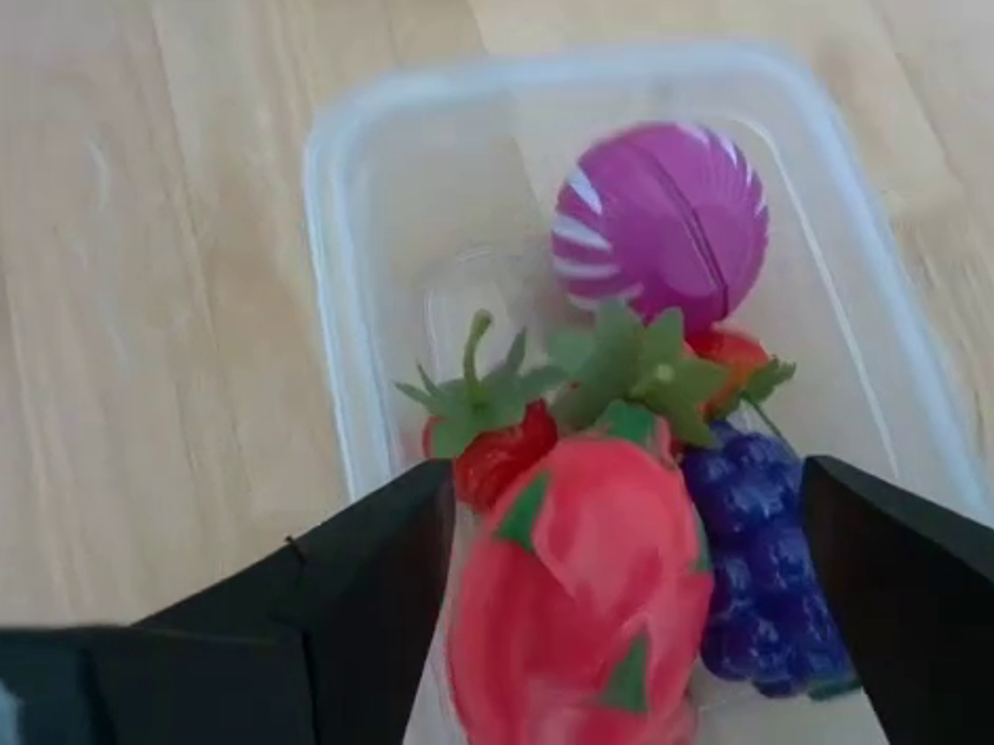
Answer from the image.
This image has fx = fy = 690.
* **left or right the striped purple ball seen at x=661, y=218:** Right
* **end effector to the box seen at x=351, y=186 axial:** 10.5 centimetres
* **gripper-frame offset to the red-pink fruit seen at x=579, y=587:** 0.7 centimetres left, then 1.7 centimetres down, then 0.3 centimetres back
* **the box seen at x=351, y=186 L/R:** Left
* **the striped purple ball seen at x=661, y=218 distance along gripper axis:** 5.9 centimetres
